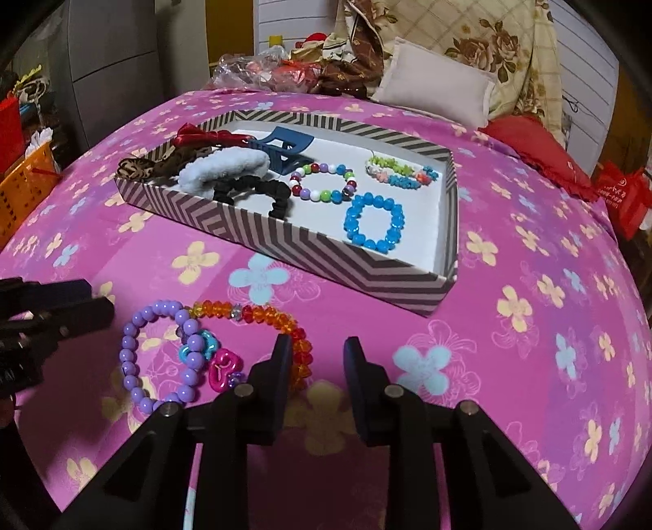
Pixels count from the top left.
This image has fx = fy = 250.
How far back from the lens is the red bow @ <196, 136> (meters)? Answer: Maybe 0.237 m.
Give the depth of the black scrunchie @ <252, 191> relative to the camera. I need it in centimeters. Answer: The black scrunchie @ <252, 191> sits about 22.2 cm away.
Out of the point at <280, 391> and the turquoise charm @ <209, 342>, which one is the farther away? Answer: The turquoise charm @ <209, 342>, I'd say.
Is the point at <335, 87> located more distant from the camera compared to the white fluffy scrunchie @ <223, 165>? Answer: yes
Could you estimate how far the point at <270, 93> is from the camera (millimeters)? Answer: Approximately 612 mm.
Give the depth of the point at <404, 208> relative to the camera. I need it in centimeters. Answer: Close to 21.2 cm.
